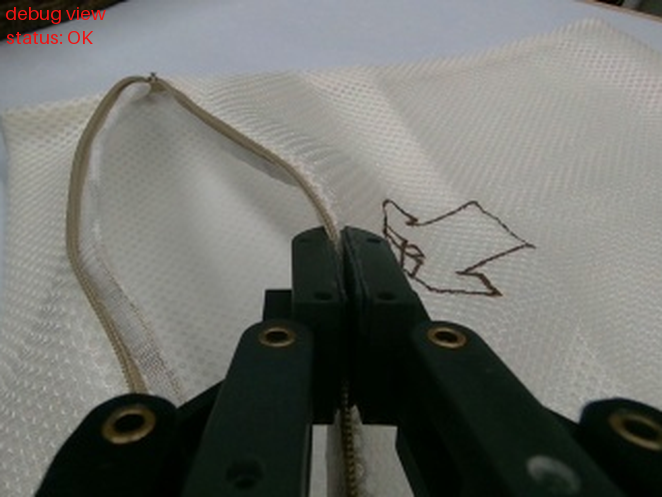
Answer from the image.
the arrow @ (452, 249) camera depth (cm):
19
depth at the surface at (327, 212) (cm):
13
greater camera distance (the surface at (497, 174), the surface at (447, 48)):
surface at (447, 48)
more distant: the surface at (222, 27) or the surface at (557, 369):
surface at (222, 27)
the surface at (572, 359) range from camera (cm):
16
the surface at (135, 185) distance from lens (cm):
19
